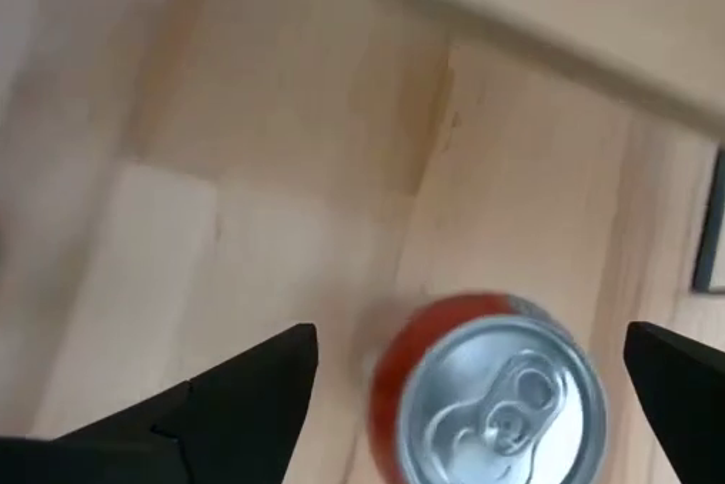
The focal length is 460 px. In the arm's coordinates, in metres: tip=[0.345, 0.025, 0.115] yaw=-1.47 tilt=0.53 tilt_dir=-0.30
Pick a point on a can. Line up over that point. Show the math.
Can: pixel (488, 423)
Spot straight below the gripper: (399, 326)
Error right in the picture: about 0.004 m
Error up in the picture: about -0.021 m
Picture right, in the arm's axes = (cos(yaw), sin(yaw)) = (cos(-1.47), sin(-1.47)) = (0.101, -0.995)
Picture up, in the arm's axes = (-sin(yaw), cos(yaw)) = (0.995, 0.101)
Move = error right * picture right + error up * picture up = 0.004 * (0.101, -0.995) + (-0.021) * (0.995, 0.101) = (-0.020, -0.006) m
New position = tip + move = (0.345, 0.025) + (-0.020, -0.006) = (0.325, 0.019) m
Distance to move = sqrt((-0.020)^2 + (-0.006)^2) = 0.021 m
Lined up before the move (within 0.02 m)? 0.021 >= 0.02, so no
